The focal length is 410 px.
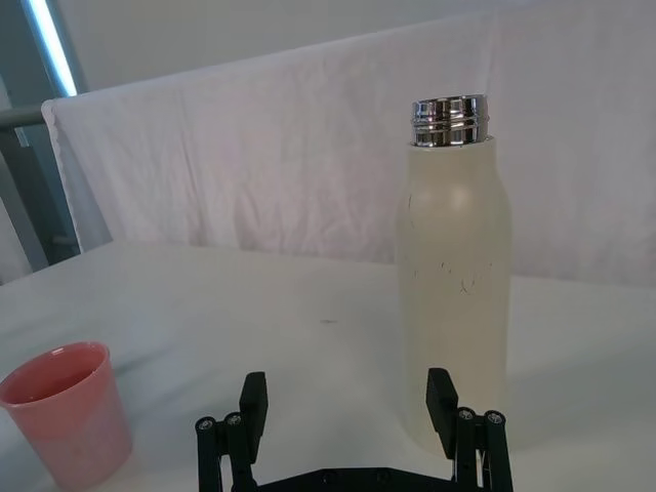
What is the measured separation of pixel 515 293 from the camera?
18.29 inches

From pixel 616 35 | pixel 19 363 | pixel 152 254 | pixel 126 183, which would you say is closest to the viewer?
pixel 616 35

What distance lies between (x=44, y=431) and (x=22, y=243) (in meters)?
1.22

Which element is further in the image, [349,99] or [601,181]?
[349,99]

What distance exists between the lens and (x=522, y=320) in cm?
41.0

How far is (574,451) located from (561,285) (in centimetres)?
25.2

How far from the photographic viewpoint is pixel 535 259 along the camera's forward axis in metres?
0.54

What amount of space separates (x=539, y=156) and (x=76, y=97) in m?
0.93

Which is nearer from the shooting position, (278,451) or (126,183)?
(278,451)

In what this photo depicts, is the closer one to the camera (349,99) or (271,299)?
(271,299)

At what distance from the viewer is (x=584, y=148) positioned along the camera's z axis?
46.6 centimetres

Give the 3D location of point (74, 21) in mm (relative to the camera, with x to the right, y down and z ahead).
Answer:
(-738, -665, 1147)

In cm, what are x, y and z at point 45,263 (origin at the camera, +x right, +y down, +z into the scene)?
(-91.4, 3.7, 127.9)

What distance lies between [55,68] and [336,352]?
1403 mm

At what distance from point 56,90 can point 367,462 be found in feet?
4.92

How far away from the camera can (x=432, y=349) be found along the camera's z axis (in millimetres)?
237

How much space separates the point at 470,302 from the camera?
0.716 feet

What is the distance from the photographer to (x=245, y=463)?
0.14m

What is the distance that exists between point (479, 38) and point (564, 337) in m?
0.35

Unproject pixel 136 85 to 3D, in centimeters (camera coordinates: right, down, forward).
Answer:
(-37.8, -32.5, 77.8)

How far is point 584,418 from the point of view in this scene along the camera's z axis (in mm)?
284

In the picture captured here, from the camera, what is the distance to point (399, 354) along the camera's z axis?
1.259ft

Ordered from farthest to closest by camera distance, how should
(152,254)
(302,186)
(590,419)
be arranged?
(152,254) → (302,186) → (590,419)
